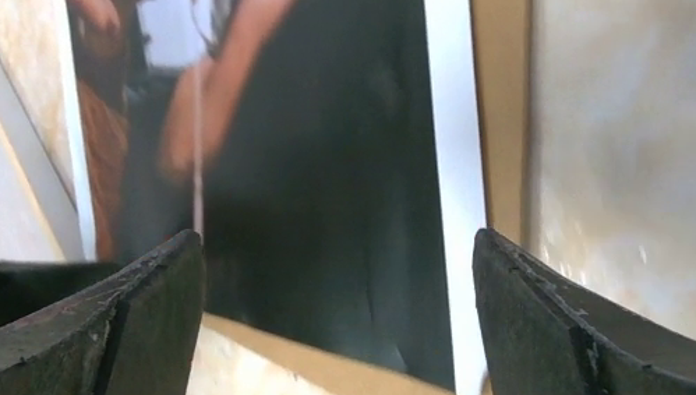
The depth of the surface at column 218, row 302 is 302 mm.
Along the camera's viewing axis, the surface at column 255, row 63 is 247 mm out.
The surface at column 640, row 381 lies at roughly 67 mm from the camera.
The camera depth at the surface at column 438, row 356 is 206 mm.
The camera depth at the surface at column 4, row 271 is 333 mm.
Relative to the camera, the surface at column 518, row 131 sits at a depth of 170 mm.
From where the picture was taken, the surface at column 315, row 321 is about 250 mm away.
